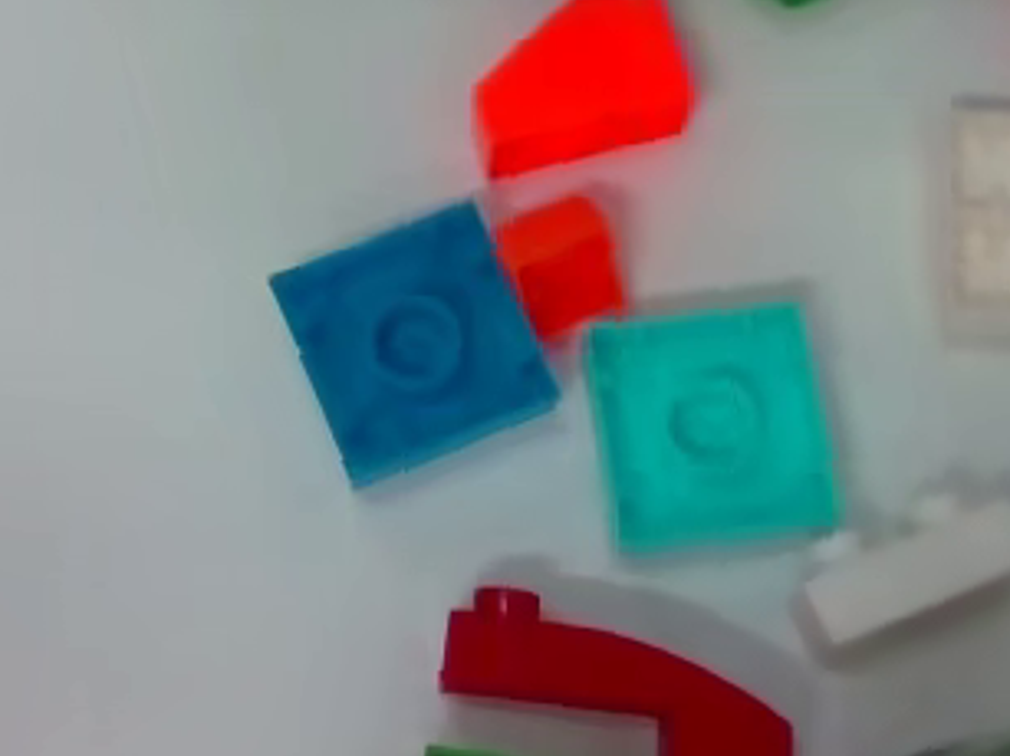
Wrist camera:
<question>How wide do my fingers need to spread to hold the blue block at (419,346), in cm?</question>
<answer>about 3.2 cm</answer>
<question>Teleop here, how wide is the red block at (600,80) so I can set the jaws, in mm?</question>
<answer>about 22 mm</answer>
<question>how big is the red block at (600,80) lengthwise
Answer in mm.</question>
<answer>about 32 mm</answer>
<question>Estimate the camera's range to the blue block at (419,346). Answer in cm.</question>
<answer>about 28.5 cm</answer>
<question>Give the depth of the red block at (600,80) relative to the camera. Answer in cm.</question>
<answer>about 29.6 cm</answer>
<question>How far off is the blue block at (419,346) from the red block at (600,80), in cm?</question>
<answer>about 4.8 cm</answer>
